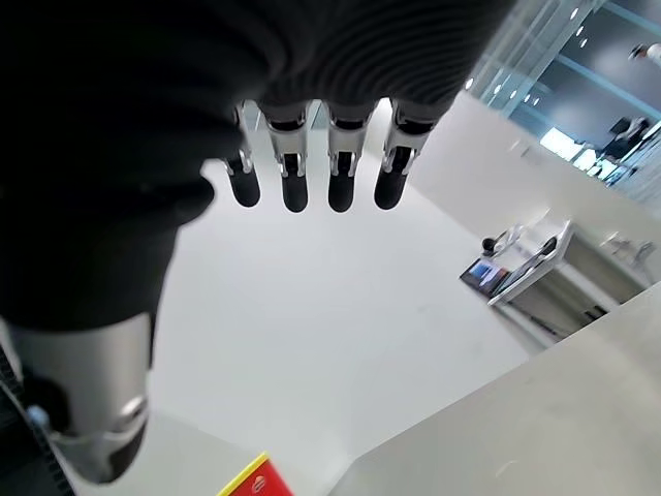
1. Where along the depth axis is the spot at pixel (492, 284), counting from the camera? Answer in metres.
Somewhere near 1.450 m.
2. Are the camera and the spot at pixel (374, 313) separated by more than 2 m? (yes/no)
no
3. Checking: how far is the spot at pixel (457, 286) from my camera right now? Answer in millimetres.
Looks like 1442 mm.
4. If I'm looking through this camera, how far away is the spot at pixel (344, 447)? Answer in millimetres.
Estimated at 840 mm.
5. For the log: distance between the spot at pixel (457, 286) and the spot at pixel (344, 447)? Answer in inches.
Just about 35.4 in.
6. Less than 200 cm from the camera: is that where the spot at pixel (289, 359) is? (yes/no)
yes
